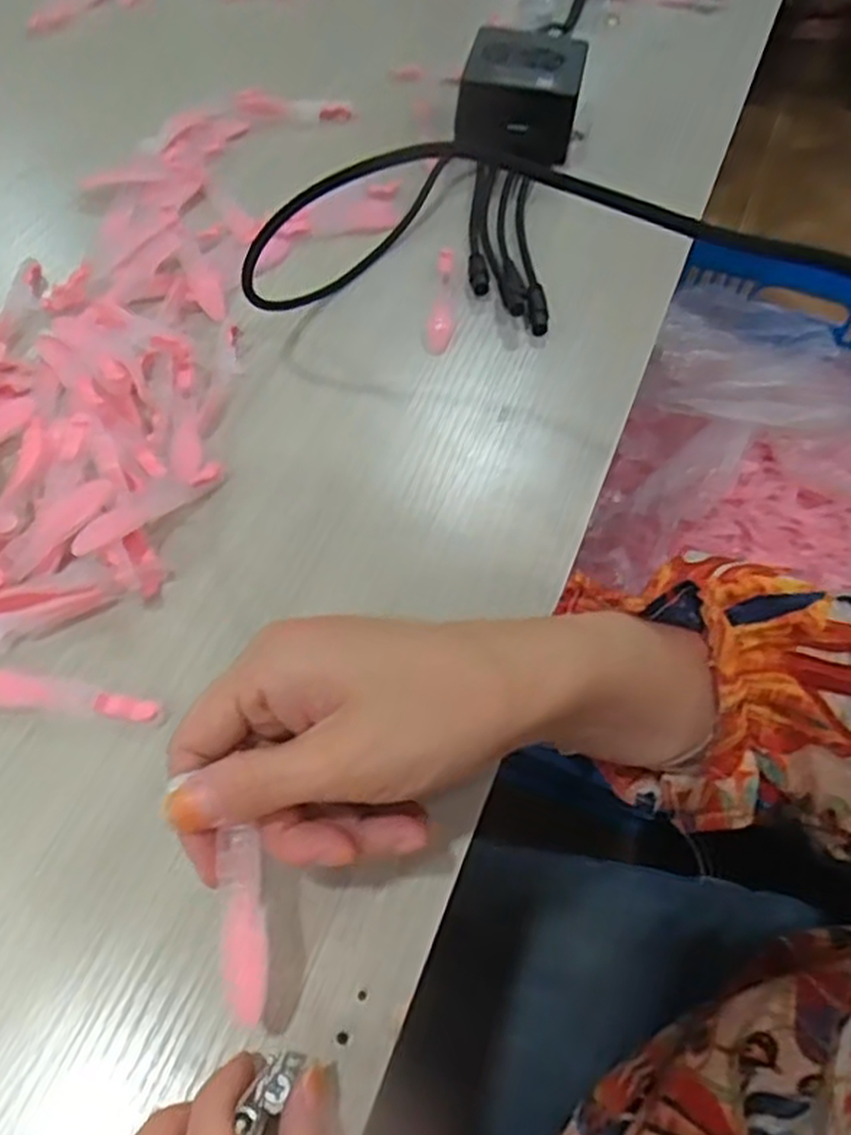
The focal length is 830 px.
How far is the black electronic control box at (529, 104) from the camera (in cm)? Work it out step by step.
Opposite edges: (540, 31), (515, 156)
Physical size ~ 8.3 cm
Size in pixels = sqrt((540 - 515)**2 + (156 - 31)**2) = 127 px
Distance = focal length * physical size / size in pixels = 830 * 8.3 / 127 = 54.2 cm
